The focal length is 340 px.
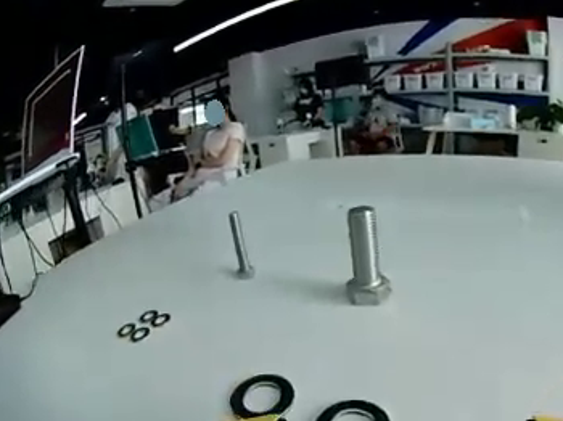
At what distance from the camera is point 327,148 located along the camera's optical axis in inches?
145.83

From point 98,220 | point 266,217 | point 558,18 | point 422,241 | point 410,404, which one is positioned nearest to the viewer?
point 410,404

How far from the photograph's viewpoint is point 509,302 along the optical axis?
0.195 meters

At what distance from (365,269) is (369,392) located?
0.096 meters

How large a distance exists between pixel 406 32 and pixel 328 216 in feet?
14.675

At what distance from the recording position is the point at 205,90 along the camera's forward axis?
550.7 cm

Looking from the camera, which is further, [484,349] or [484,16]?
[484,16]

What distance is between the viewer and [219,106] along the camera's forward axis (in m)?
2.318

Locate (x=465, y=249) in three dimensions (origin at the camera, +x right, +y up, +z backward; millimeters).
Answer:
(180, -36, -297)

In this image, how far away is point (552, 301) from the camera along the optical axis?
0.182 meters

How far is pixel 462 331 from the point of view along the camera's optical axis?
7.07 inches

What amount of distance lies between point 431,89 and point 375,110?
80.8cm

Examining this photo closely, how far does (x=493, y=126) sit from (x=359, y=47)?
2729mm

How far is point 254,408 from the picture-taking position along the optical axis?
159 mm

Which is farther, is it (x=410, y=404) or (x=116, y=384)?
(x=116, y=384)

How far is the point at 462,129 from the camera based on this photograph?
2385 mm

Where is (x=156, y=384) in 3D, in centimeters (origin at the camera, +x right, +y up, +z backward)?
(-9.1, -10.6, -19.4)

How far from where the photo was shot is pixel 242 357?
20.7cm

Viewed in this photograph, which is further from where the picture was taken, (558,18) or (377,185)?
(558,18)

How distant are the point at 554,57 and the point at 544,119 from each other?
1.684 meters

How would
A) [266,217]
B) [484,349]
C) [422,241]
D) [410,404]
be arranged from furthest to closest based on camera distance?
1. [266,217]
2. [422,241]
3. [484,349]
4. [410,404]

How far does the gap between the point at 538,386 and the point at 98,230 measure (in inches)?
90.41

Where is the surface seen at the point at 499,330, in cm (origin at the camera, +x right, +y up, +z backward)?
(13.5, -7.4, -17.1)
